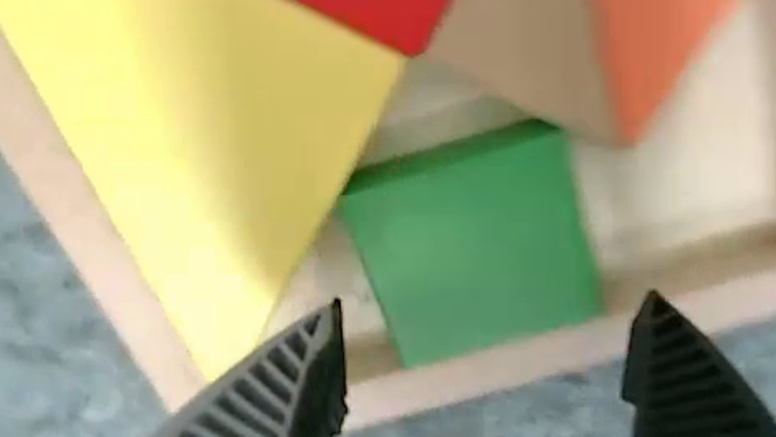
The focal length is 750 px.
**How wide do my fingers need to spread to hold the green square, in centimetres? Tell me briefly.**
Around 3 cm, I'd say.

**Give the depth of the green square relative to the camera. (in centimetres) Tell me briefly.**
11 cm or so.

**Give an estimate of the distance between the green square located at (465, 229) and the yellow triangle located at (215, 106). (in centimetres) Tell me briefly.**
Estimated: 4 cm.

